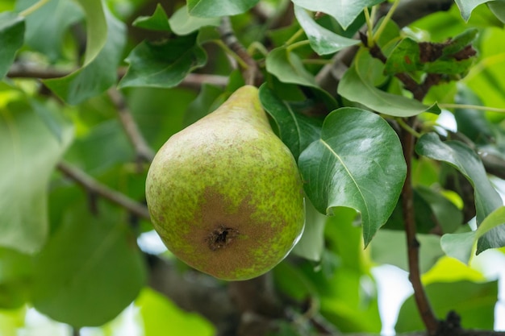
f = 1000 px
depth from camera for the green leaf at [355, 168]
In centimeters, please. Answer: Around 41.0cm.
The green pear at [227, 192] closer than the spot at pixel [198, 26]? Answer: yes
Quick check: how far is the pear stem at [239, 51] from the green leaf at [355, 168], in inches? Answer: Straight line: 5.3in.
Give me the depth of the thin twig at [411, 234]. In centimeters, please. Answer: It's about 49.0cm away.
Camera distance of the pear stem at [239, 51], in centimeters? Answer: I'd say 51.8cm.
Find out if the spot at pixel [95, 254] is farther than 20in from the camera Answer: yes
